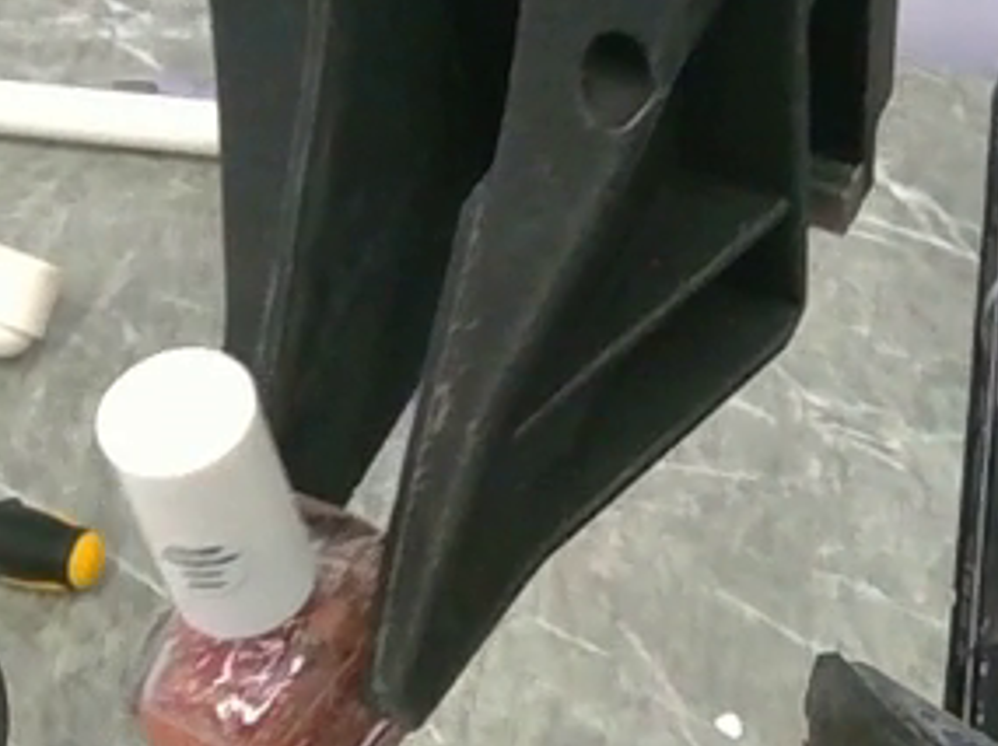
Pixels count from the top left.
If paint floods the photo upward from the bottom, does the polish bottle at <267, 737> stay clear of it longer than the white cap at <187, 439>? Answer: No.
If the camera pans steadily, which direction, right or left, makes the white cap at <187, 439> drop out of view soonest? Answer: Right.
